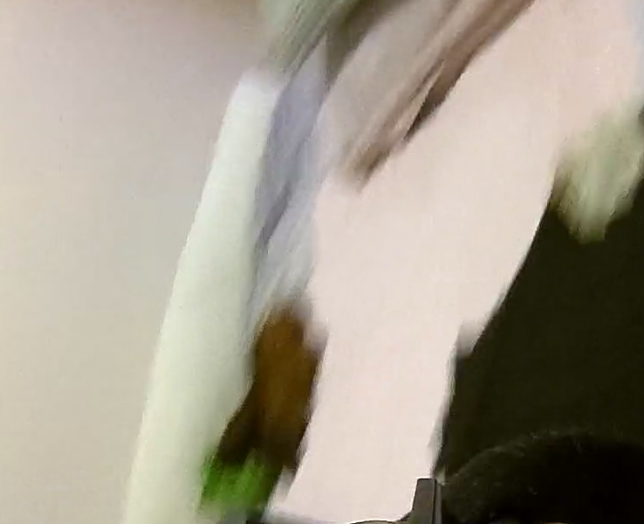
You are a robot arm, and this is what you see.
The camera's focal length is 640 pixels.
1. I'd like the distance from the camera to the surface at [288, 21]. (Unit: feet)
3 feet
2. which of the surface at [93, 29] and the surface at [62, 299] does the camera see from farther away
the surface at [93, 29]
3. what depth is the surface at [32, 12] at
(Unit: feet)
6 feet
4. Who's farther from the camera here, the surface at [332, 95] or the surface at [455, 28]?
the surface at [332, 95]
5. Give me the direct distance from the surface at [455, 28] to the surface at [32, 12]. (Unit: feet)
6 feet
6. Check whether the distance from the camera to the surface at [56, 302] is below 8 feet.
yes
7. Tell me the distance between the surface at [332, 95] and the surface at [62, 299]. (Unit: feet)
4 feet
